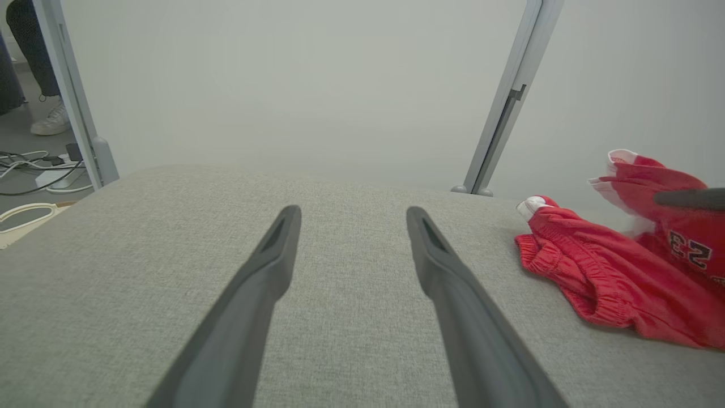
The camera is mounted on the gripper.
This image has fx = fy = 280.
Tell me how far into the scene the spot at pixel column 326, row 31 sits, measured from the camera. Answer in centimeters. About 57.3 cm from the camera.
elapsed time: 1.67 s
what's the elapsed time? The elapsed time is 1.67 s.
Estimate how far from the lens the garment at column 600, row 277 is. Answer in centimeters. That's 22.3 cm.
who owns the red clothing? Can't tell from the photo.
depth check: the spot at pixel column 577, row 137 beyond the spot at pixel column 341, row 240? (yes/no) yes
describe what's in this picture A gripper's two grey fingers point over a grey fabric-like surface with crumpled red clothing on the right, white panels behind, and cables and part of a person's leg visible at the left.
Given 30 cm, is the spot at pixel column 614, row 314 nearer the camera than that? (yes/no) yes
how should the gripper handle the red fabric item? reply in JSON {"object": "red fabric item", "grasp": "pinch a raised fold", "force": "light", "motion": "lift slowly", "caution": "avoid snagging the elastic or pulling hard on the cloth"}
